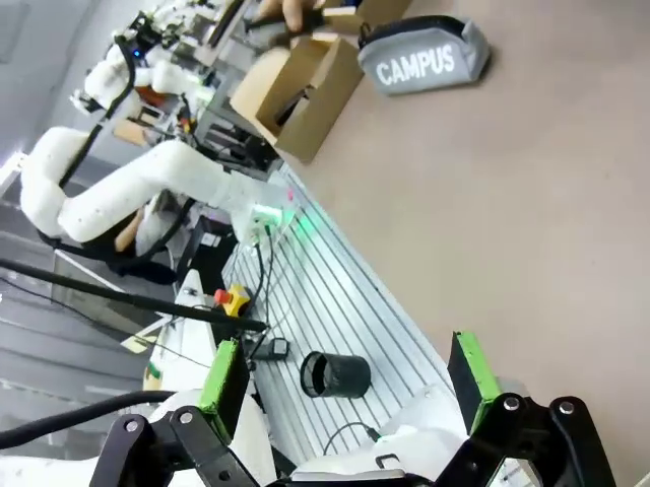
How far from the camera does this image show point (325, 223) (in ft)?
2.828

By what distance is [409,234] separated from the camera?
47.2 centimetres

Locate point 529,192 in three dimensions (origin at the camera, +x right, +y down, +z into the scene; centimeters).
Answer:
(21.8, -6.3, 35.1)

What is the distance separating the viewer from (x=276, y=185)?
1043 millimetres

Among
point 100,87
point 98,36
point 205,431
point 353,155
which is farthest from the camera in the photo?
point 98,36

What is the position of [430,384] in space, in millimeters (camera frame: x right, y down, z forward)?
(162, 204, 531)

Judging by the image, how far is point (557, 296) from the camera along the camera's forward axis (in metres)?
0.303

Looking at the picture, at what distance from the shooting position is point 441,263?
1.383ft

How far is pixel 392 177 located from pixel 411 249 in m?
0.124

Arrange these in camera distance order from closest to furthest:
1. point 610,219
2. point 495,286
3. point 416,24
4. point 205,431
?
point 205,431, point 610,219, point 495,286, point 416,24

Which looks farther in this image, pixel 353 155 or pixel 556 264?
pixel 353 155

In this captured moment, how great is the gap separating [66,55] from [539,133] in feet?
17.816

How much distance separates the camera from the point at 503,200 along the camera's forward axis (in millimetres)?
376

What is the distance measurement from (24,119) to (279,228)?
4239 mm

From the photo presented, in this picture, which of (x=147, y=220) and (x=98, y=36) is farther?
(x=98, y=36)

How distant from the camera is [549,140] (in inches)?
13.45

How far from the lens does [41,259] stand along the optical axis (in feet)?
9.955

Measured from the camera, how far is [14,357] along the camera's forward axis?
236.7 centimetres

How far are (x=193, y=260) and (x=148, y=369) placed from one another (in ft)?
3.620

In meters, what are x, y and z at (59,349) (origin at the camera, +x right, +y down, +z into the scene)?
(-2.471, 0.916, 2.749)

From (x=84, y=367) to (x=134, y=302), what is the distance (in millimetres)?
3049

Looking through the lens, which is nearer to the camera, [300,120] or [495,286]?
[495,286]

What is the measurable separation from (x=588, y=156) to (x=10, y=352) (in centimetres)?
383.9
